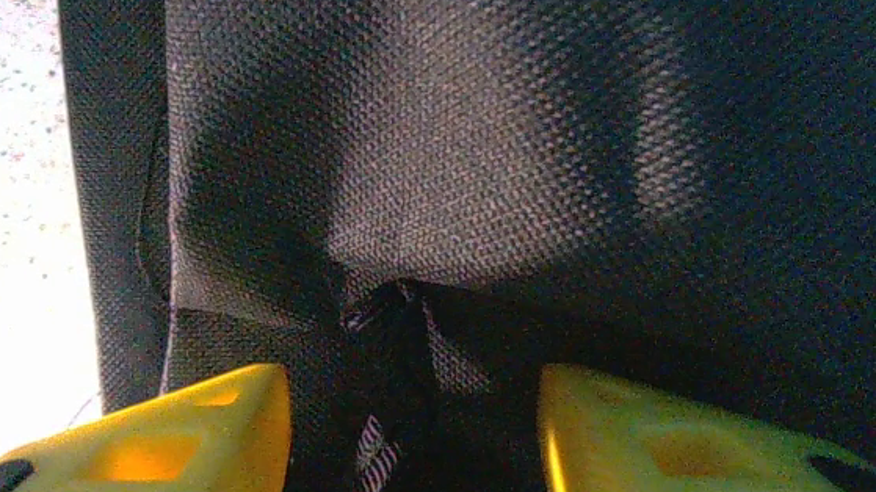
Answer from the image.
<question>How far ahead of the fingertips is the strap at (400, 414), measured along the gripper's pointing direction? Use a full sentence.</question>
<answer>In the gripper's forward direction, the gap from the tips to the strap at (400, 414) measures 1 centimeter.</answer>
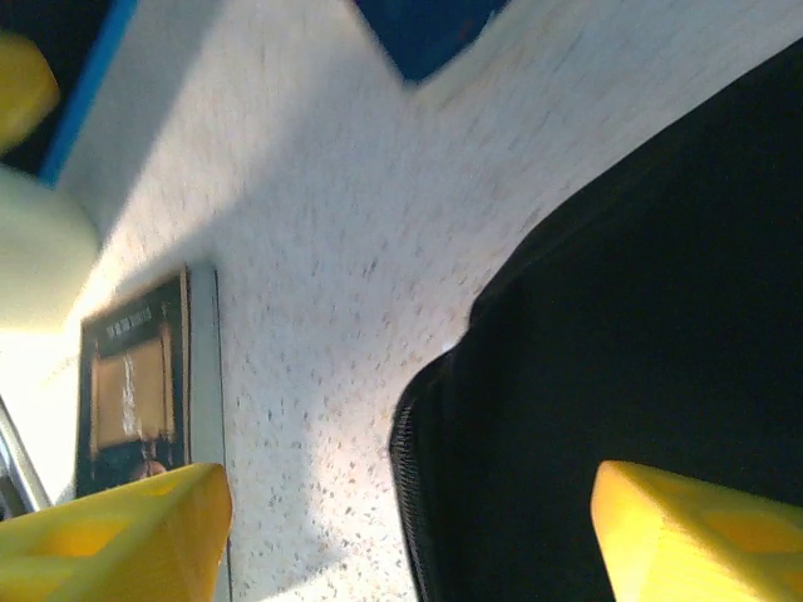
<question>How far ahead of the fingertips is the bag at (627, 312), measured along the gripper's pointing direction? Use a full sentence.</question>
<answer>In the gripper's forward direction, the gap from the tips to the bag at (627, 312) measures 7 centimeters.</answer>
